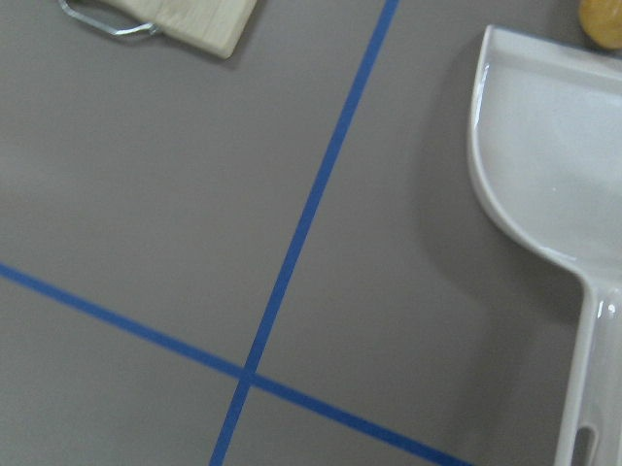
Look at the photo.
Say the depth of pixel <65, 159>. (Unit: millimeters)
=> 380 millimeters
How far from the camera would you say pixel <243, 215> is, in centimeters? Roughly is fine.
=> 36 centimeters
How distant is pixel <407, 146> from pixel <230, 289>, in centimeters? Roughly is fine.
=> 18 centimeters
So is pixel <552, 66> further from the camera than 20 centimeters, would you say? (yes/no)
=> Yes
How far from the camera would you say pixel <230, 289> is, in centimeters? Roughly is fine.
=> 36 centimeters
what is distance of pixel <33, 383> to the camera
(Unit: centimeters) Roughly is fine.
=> 38 centimeters
